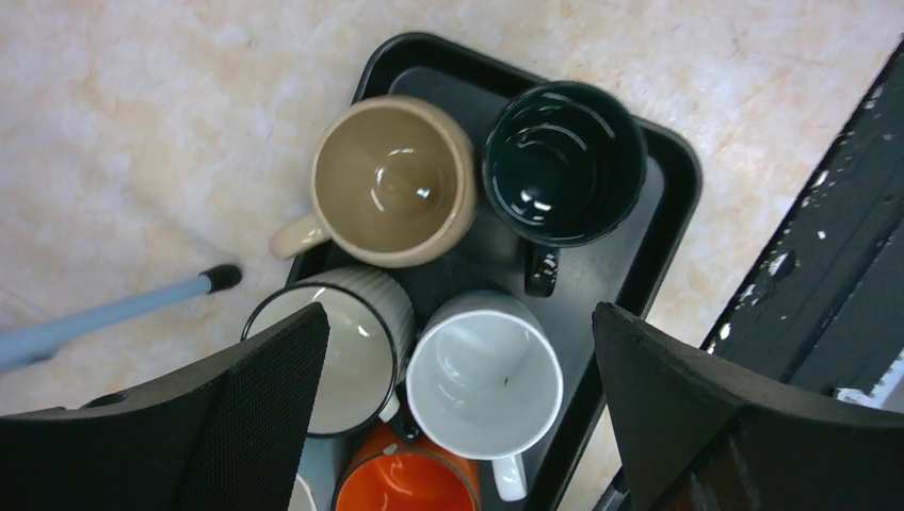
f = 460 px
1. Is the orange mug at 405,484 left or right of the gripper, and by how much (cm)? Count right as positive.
-3.5
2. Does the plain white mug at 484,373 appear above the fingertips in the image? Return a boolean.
false
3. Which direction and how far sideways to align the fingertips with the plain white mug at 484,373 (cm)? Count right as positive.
1.8
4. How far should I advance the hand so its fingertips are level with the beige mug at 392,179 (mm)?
143
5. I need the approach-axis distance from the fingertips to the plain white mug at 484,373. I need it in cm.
7.3
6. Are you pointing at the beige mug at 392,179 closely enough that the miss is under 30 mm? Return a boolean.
false
